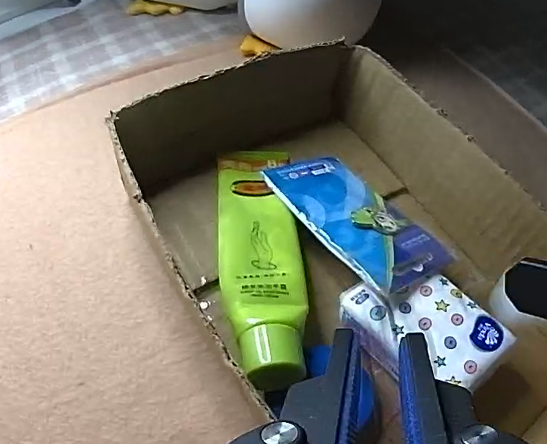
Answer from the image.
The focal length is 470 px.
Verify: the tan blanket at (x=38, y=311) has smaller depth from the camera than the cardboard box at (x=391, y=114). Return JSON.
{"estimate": true}
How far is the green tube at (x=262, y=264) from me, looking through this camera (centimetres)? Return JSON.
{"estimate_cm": 23.1}
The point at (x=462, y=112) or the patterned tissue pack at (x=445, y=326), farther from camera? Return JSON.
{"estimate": "point at (x=462, y=112)"}
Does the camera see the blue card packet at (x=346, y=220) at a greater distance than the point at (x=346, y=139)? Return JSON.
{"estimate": false}
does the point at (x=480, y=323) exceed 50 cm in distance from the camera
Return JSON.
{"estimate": false}
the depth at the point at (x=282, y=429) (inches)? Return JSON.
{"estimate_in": 3.2}
